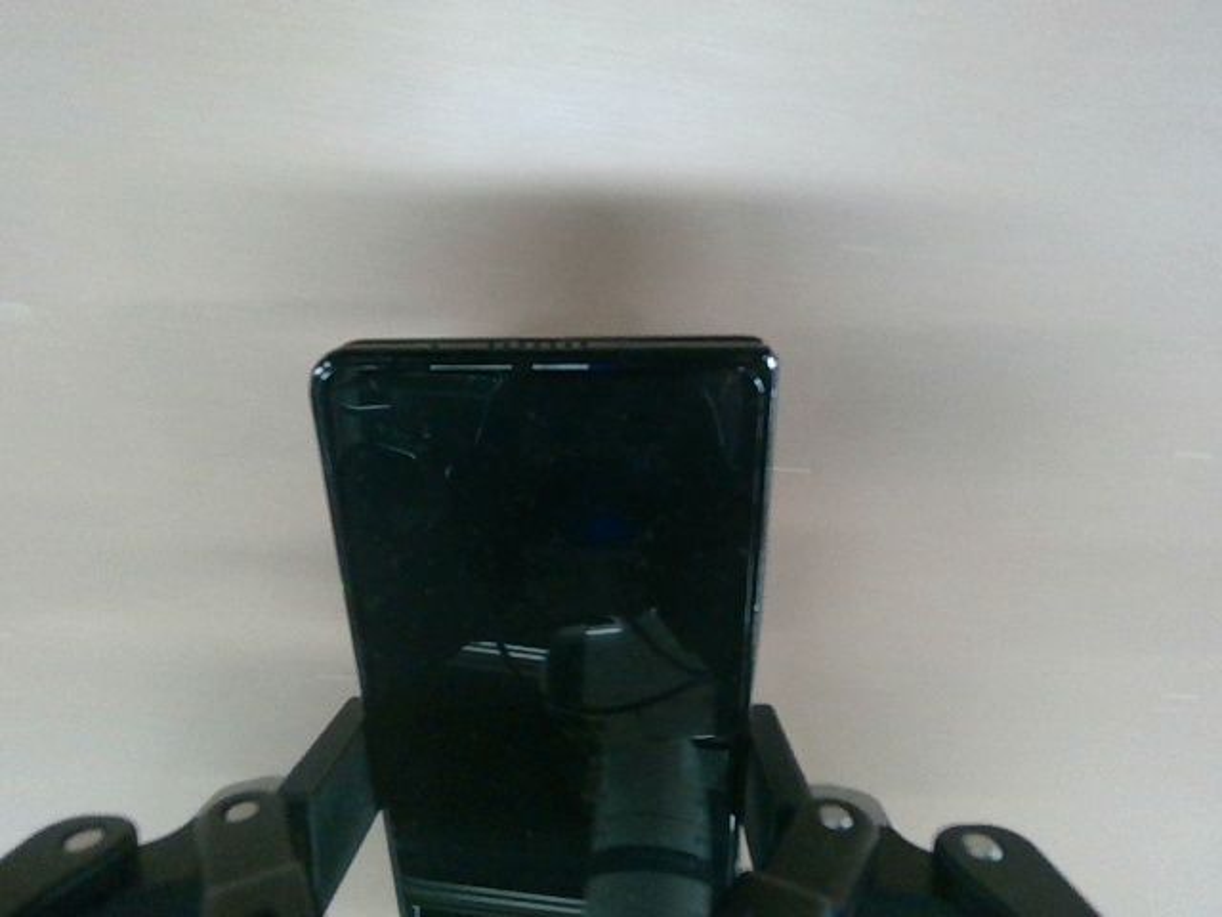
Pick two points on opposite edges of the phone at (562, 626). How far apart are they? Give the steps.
True size ≈ 7.0 cm
Edges: (352, 626), (757, 626)
Size in pixels = 757 - 352 = 405 px
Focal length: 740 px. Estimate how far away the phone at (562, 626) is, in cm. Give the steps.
Depth = focal length * true size / size in pixels = 740 * 7.0 / 405 = 12.8 cm
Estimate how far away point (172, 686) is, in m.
0.236
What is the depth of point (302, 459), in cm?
20.6
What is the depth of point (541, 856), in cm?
14.2
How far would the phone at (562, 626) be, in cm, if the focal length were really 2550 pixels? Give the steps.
Depth = focal length * true size / size in pixels = 2550 * 7.0 / 405 = 44.1 cm
